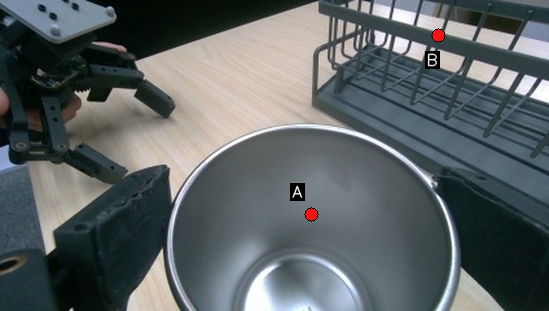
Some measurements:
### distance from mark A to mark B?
The distance separating mark A and mark B is roughly 14.8 cm.

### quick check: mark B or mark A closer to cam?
Out of mark B and mark A, closest to the camera is mark A.

